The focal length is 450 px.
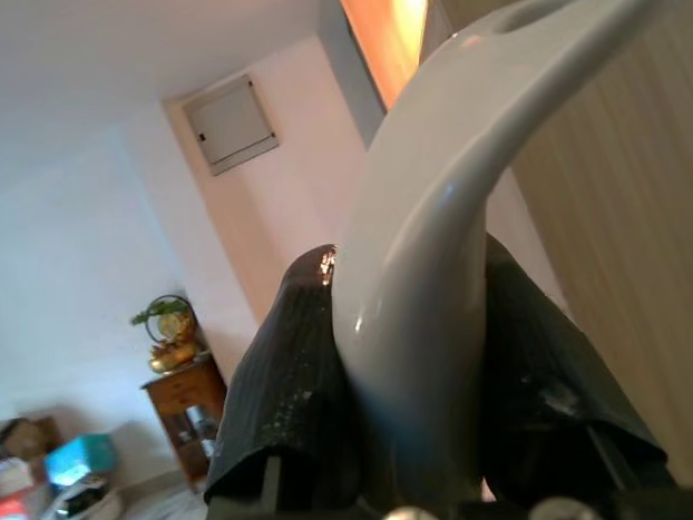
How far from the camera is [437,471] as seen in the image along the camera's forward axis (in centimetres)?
6.3

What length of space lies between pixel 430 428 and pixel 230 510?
3.2 centimetres

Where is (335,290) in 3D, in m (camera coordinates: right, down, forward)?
(-0.001, 0.004, 0.063)

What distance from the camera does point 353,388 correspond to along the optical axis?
6.1cm

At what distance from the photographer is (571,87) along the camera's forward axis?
0.06 m

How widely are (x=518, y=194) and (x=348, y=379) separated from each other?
1.821 feet

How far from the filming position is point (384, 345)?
0.06 m

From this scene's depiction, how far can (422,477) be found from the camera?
0.206 feet

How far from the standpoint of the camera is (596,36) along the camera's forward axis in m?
0.06

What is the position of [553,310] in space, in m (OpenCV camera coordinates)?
(0.031, 0.008, 0.068)

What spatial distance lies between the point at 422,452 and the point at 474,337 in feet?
0.06

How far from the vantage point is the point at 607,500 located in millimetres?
65

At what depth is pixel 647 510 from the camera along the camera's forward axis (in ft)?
0.21

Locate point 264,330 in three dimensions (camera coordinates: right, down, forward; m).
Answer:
(-0.012, 0.010, 0.068)

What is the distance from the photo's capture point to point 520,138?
0.07 m
